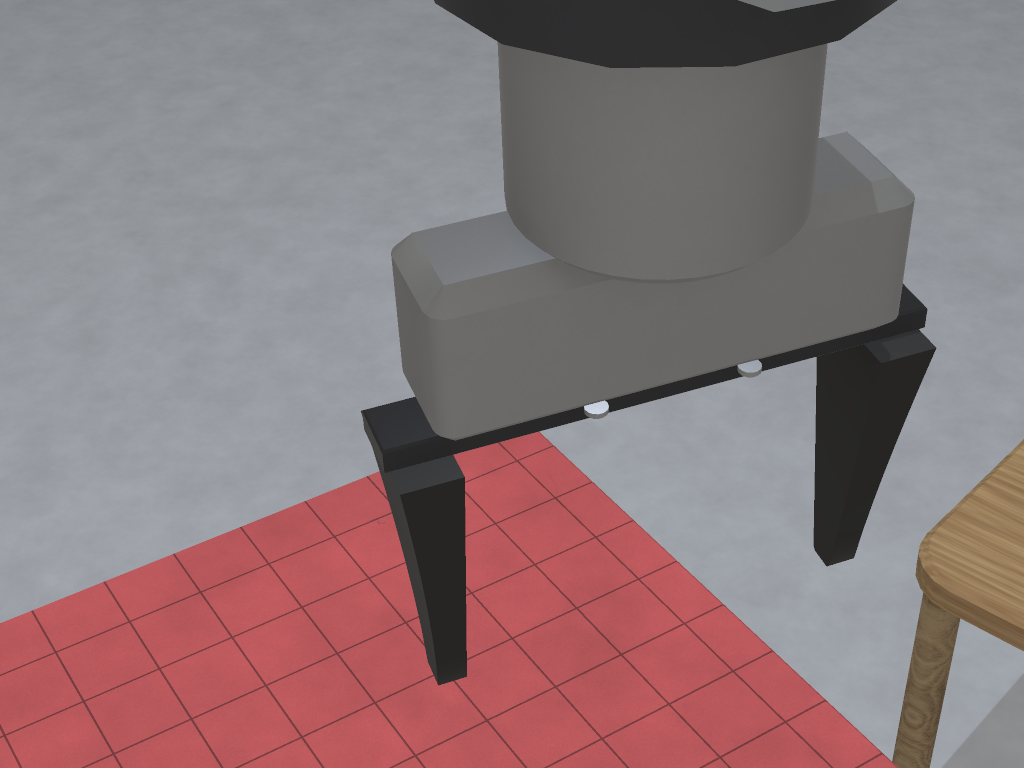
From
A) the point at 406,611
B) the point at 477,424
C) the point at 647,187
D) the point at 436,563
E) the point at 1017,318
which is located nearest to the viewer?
the point at 647,187

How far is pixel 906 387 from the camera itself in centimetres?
35.1

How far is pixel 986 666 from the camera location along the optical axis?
166.1 centimetres

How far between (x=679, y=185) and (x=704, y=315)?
45 mm

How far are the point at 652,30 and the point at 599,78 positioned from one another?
0.023m

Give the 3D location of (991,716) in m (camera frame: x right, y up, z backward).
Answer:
(0.474, -0.328, -1.607)

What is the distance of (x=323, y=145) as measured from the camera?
258.8cm

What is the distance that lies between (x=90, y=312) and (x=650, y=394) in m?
1.976

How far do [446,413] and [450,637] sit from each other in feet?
0.228

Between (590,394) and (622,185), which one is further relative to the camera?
(590,394)

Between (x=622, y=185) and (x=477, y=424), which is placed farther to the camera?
(x=477, y=424)

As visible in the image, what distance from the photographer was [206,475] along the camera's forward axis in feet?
6.322

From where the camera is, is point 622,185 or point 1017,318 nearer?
point 622,185

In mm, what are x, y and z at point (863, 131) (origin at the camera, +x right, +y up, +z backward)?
(562, 403, -2598)

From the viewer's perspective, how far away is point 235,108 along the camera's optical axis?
2.697m

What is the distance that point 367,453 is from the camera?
77.00 inches

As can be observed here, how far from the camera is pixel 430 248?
11.96 inches

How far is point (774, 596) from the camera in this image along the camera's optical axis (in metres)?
1.748

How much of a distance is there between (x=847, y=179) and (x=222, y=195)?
87.36 inches

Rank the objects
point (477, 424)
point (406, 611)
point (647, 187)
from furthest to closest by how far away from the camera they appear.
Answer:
point (406, 611), point (477, 424), point (647, 187)

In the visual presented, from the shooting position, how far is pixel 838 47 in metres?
2.851

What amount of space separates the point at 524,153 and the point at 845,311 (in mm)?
81

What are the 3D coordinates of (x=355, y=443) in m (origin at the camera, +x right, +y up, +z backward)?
(-0.190, -0.072, -1.972)
